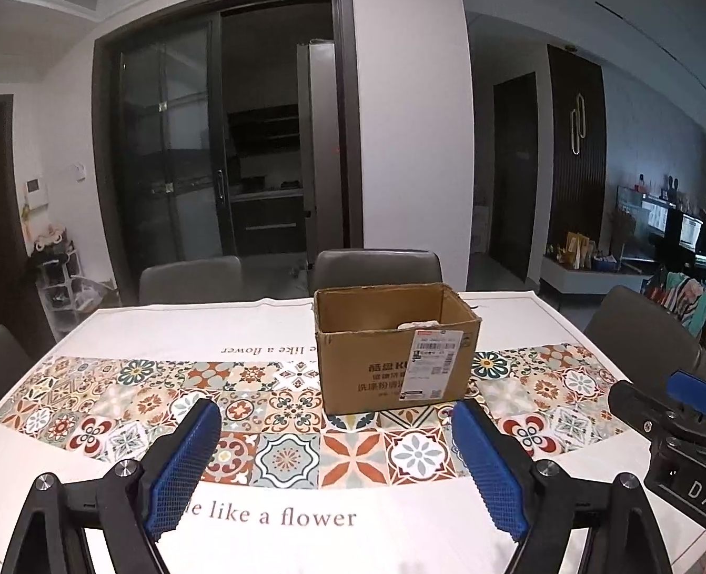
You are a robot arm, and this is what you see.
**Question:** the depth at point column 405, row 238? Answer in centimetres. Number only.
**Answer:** 167.8

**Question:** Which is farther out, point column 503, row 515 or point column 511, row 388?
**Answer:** point column 511, row 388

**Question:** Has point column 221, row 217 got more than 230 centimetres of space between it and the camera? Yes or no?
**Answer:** no

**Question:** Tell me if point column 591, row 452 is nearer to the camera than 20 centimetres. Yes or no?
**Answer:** no

